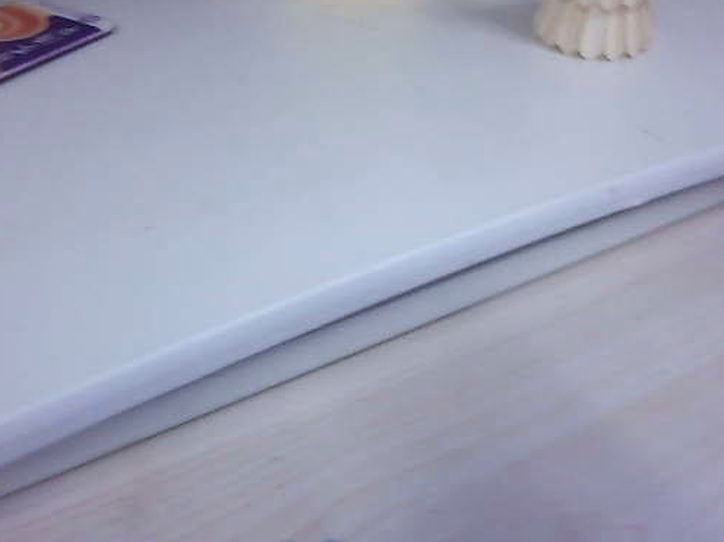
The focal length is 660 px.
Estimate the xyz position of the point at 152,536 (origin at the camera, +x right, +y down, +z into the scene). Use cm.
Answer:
(-6.7, 8.5, 21.1)

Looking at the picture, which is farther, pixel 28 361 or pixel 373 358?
pixel 373 358

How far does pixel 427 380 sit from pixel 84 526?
131mm

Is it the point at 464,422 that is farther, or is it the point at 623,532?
the point at 464,422

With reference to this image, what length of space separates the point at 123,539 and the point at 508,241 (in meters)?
0.167

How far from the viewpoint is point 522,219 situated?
0.250 m

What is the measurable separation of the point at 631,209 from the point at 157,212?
7.71 inches

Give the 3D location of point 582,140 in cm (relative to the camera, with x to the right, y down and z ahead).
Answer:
(9.6, -5.7, 28.9)

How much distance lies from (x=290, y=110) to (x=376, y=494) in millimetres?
175

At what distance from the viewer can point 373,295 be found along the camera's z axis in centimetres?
22.8

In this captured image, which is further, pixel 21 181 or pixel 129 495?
pixel 21 181

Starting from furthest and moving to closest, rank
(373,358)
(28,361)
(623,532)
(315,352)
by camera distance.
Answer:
(373,358)
(315,352)
(623,532)
(28,361)

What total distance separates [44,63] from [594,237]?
27.6 cm

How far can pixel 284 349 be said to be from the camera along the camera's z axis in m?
0.229

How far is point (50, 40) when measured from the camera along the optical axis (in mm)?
344

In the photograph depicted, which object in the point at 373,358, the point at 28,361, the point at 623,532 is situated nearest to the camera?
the point at 28,361

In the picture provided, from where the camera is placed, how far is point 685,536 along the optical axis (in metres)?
0.214

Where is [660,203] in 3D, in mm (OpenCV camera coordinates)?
(134, -30, 298)

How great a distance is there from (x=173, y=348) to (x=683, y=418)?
0.620 feet

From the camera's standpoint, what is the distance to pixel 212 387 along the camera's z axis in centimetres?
22.7

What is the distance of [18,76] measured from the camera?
32.5 cm

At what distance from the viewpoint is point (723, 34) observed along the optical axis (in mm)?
377

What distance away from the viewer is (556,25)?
13.73 inches
